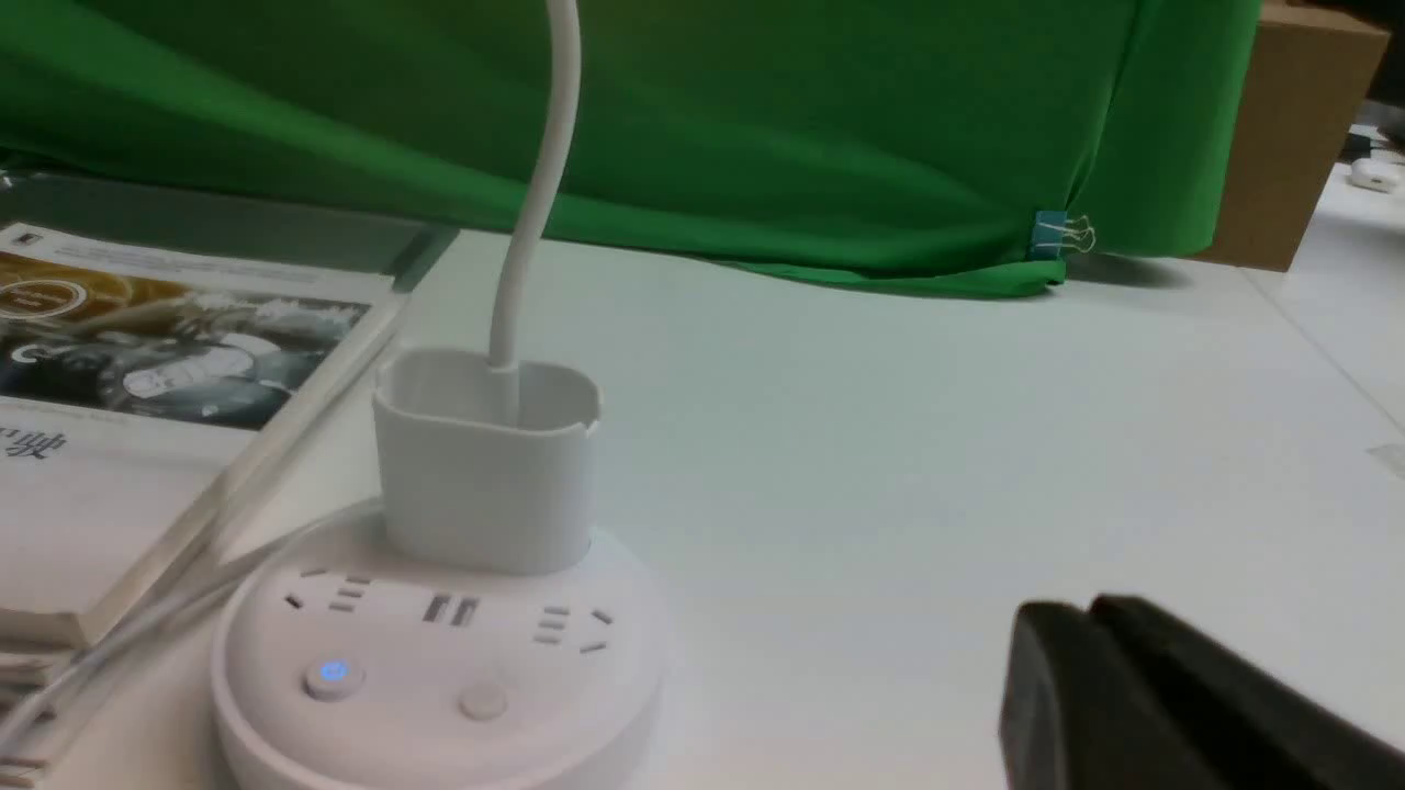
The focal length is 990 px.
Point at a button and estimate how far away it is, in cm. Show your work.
Pixel: (334, 676)
Opposite edges: (304, 679), (363, 679)
Apparent size = 363 − 304 = 59 px
Real size ≈ 1.5 cm
Distance from the camera = focal length × real size ÷ apparent size = 990 × 1.5 ÷ 59 = 25.2 cm
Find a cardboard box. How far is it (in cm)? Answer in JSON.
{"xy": [1319, 47], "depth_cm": 59.3}
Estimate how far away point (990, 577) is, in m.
0.387
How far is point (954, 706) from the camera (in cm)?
32.8
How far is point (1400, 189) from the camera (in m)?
0.889
